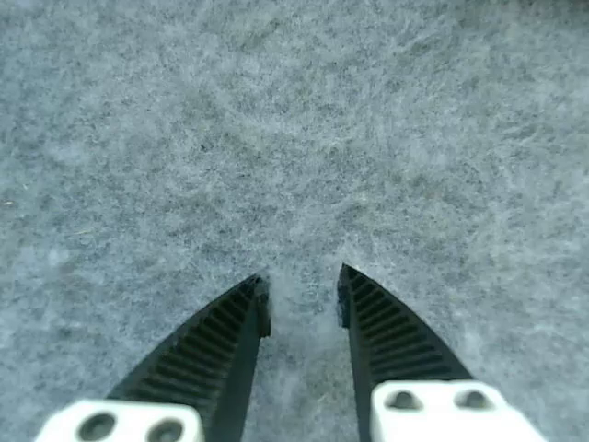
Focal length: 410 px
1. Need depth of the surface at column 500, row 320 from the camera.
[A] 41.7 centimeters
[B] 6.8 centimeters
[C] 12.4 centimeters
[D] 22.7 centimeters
[C]
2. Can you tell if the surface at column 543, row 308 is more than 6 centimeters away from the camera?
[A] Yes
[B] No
[A]
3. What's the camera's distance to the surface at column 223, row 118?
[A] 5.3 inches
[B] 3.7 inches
[A]
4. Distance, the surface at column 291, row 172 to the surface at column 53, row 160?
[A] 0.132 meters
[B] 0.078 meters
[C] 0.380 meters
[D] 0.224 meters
[B]
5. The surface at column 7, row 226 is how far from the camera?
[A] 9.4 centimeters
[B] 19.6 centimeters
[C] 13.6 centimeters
[C]
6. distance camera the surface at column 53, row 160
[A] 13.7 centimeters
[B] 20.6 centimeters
[A]
